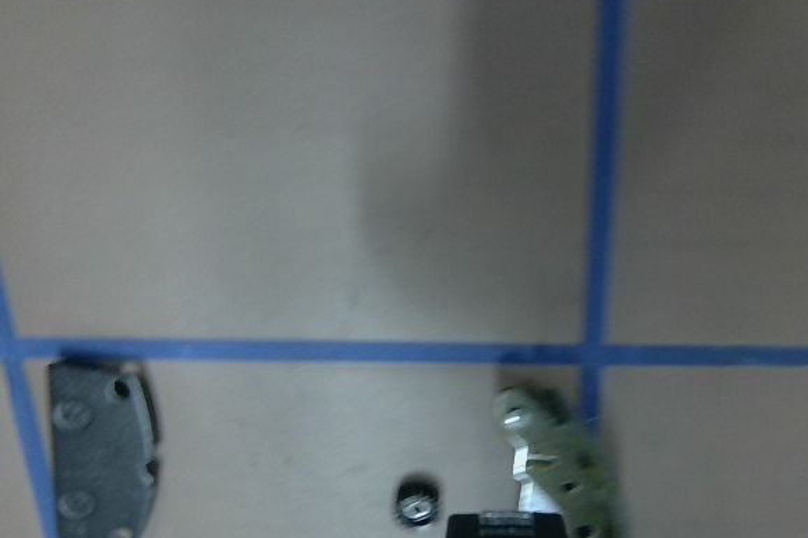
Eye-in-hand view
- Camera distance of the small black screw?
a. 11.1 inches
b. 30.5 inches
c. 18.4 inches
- a. 11.1 inches
